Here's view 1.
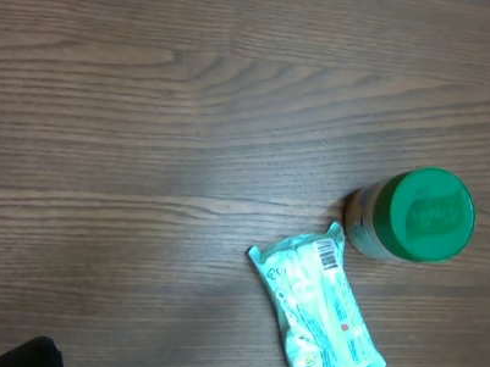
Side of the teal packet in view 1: right.
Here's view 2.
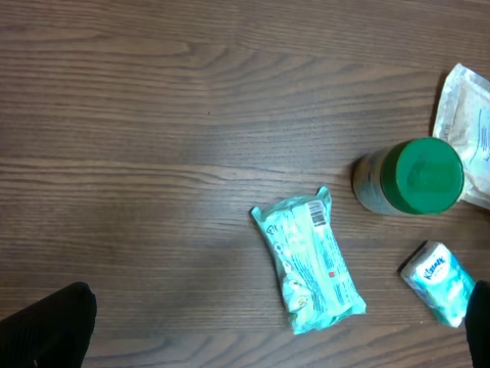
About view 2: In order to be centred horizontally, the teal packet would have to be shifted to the left.
